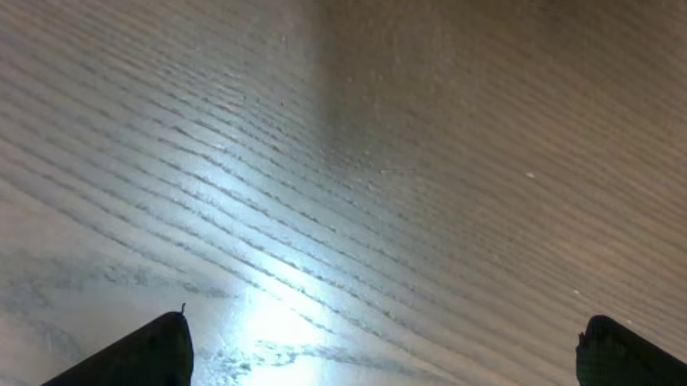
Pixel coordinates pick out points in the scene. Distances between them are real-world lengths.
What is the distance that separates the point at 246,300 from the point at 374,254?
0.056m

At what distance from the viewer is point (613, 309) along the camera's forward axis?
0.200 meters

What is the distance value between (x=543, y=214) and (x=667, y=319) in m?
0.081

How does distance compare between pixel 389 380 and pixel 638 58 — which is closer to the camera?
pixel 638 58

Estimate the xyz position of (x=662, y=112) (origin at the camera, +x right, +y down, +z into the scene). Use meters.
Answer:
(0.125, -0.031, 0.173)

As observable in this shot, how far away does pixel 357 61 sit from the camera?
17.0 centimetres

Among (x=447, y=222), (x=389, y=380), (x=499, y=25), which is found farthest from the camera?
(x=389, y=380)

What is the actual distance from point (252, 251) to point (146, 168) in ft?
0.167

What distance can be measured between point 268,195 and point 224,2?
0.235 feet

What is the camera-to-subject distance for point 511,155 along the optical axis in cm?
17.9

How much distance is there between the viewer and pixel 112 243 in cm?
19.4

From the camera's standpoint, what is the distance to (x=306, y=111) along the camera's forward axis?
17.6cm

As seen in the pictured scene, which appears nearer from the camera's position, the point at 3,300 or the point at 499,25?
the point at 499,25

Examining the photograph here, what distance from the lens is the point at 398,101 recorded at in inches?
6.84

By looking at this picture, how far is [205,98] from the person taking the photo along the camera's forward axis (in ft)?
0.574

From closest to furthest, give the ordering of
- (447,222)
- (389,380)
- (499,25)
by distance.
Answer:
1. (499,25)
2. (447,222)
3. (389,380)

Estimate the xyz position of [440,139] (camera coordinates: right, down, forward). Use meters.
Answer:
(0.037, -0.021, 0.178)

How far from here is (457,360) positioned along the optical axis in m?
0.209

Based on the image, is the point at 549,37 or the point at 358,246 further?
the point at 358,246

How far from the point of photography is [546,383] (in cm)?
21.3

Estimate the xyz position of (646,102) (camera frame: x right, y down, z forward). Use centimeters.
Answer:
(11.8, -3.5, 17.2)

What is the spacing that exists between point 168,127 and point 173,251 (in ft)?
0.163

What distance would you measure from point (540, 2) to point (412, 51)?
0.050 meters
